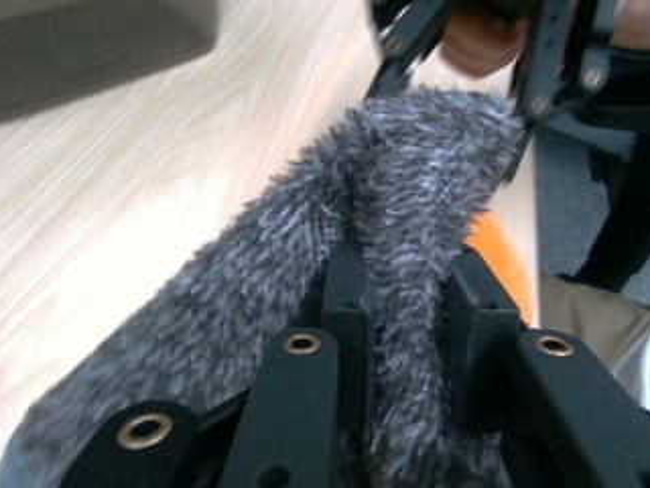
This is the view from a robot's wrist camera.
the spot at (82, 249) camera range:
0.26 metres
the spot at (187, 293) depth:
0.09 metres
the spot at (642, 106) camera depth:
0.31 metres
the spot at (472, 409) depth:
0.08 metres
dist the spot at (642, 106) to the spot at (529, 397):
0.34 metres
the spot at (348, 275) range from camera:
0.09 metres
